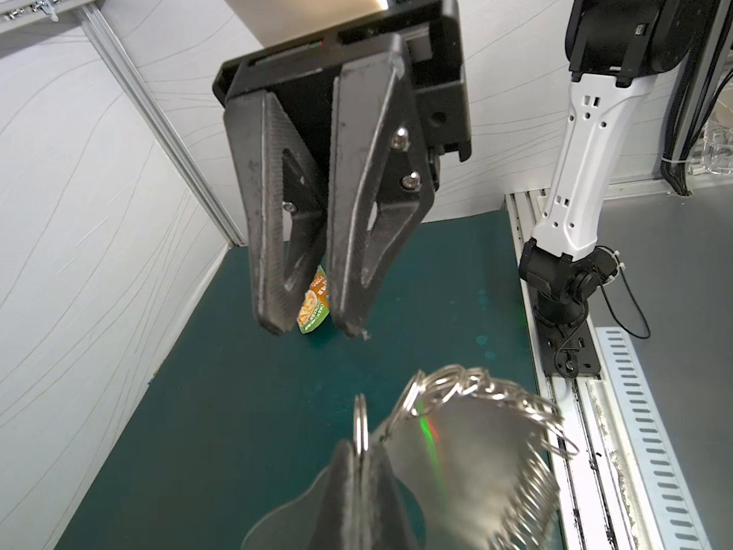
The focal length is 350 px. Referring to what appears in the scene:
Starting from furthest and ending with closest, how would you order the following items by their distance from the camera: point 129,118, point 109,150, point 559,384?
point 129,118 > point 109,150 > point 559,384

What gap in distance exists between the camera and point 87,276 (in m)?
0.639

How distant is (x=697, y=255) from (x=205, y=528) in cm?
82.9

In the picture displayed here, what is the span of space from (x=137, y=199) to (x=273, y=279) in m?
0.803

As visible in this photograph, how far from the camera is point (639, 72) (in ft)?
1.068

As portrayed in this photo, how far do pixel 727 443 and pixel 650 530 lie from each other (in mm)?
133

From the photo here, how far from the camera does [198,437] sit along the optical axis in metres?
0.605

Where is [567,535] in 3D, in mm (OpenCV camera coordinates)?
(217, 262, 393)

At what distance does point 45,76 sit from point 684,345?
1.071 meters

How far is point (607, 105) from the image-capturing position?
0.350 meters

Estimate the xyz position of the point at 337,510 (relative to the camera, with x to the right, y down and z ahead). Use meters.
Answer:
(-0.006, 0.044, 0.073)

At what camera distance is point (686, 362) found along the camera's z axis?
467mm

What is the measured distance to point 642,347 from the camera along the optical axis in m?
0.493

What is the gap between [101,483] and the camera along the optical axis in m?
0.598

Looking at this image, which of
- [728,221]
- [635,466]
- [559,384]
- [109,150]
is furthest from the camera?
[109,150]

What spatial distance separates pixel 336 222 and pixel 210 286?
2.864 feet

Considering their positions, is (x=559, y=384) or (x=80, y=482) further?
(x=80, y=482)

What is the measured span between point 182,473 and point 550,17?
89.8 centimetres

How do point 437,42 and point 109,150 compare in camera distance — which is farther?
point 109,150

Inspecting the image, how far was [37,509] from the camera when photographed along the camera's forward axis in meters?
0.549

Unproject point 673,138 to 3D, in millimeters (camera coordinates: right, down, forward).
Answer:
(542, -227, 624)

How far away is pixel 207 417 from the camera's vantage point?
626 millimetres

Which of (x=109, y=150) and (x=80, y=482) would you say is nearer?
(x=80, y=482)
